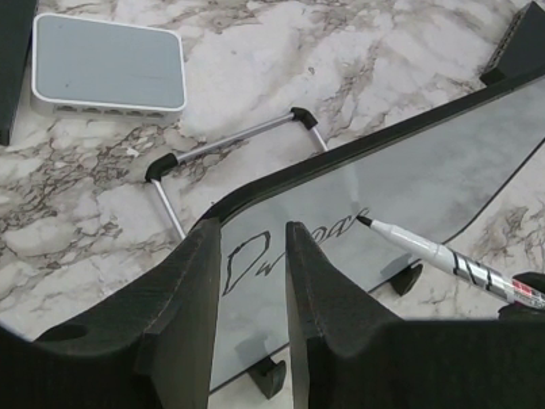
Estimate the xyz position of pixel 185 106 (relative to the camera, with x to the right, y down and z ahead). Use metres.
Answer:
(-0.066, -0.075, 0.401)

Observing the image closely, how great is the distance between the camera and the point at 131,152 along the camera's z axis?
1.215 feet

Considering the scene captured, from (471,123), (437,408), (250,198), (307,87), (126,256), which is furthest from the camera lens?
(307,87)

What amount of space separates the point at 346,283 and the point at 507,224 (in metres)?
0.469

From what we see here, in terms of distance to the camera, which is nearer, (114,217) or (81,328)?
(81,328)

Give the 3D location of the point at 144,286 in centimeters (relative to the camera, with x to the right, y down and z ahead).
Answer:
(-2.3, 1.5, 9.7)

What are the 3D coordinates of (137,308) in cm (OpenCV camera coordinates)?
(-2.2, 1.7, 8.7)

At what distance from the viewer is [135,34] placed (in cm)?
37.8

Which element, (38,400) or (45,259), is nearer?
(38,400)

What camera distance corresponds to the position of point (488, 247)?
0.493 m

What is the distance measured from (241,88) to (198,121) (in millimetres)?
52

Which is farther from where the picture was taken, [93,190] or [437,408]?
[93,190]

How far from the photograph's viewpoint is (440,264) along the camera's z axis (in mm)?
224

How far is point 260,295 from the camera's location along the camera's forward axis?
22.9 cm

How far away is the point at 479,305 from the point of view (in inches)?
18.29

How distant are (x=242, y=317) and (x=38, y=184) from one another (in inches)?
7.01

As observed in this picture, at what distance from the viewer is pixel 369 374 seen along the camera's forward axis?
43mm

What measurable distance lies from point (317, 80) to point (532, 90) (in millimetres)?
245

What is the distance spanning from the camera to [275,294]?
0.242 m

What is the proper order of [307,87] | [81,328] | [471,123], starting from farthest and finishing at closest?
1. [307,87]
2. [471,123]
3. [81,328]

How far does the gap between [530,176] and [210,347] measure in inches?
20.28

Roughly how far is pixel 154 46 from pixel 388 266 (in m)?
0.226

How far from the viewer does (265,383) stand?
347 millimetres
